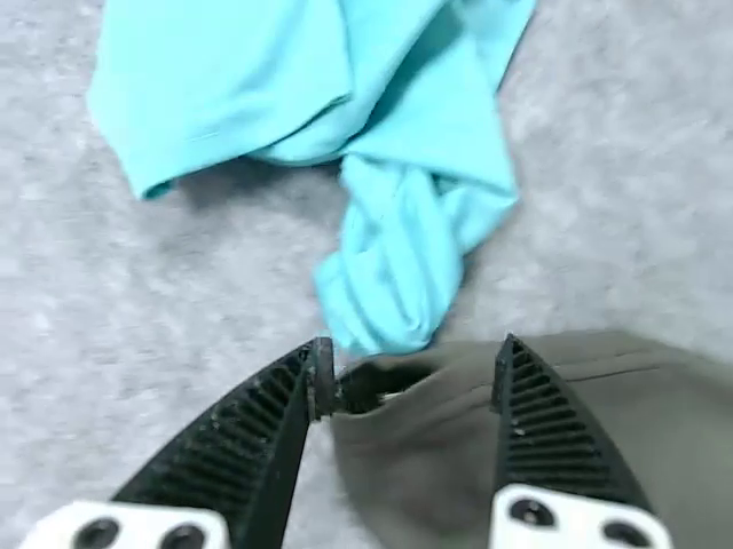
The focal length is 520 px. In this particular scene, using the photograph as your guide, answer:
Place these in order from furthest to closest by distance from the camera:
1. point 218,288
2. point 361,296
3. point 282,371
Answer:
1. point 218,288
2. point 361,296
3. point 282,371

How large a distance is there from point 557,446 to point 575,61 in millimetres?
182

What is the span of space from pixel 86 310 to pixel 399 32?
0.149m

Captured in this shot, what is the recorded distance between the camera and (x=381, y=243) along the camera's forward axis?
0.173m

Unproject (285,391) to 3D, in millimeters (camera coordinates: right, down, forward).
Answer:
(-14, 26, 111)

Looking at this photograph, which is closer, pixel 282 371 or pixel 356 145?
pixel 282 371

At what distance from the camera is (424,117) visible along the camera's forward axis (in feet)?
0.593

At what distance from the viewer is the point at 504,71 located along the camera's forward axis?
0.209 meters

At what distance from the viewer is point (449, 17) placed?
187 mm

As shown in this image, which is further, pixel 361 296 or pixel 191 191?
pixel 191 191

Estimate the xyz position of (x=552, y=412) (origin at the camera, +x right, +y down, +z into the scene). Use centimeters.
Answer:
(3.7, 2.7, 9.8)

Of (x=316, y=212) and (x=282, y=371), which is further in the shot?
(x=316, y=212)

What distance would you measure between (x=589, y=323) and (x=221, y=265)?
5.69 inches

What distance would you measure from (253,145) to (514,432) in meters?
0.124

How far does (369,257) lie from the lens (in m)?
0.174

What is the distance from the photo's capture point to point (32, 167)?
7.81 inches

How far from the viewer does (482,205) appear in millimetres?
179

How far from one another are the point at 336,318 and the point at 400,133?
6.8 centimetres

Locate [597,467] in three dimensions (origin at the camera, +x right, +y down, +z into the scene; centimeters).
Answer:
(4.0, 3.2, 8.5)

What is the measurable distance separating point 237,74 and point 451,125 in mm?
74

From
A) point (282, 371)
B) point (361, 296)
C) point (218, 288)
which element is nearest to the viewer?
point (282, 371)

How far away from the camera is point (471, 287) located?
0.668ft

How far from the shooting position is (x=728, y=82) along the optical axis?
0.725 ft
